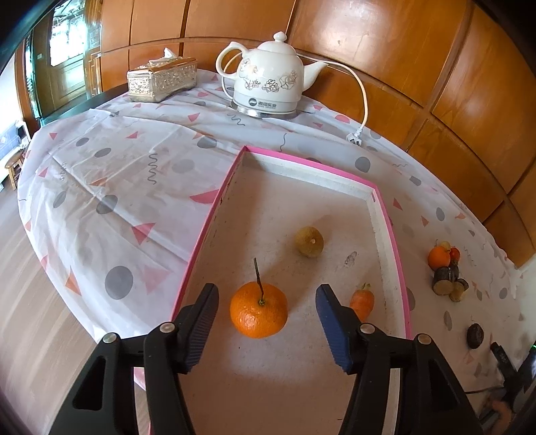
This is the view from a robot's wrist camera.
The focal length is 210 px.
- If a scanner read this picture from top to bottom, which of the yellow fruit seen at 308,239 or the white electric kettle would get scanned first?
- the white electric kettle
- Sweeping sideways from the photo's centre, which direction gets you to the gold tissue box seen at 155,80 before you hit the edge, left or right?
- left
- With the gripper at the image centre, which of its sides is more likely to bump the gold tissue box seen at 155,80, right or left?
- left
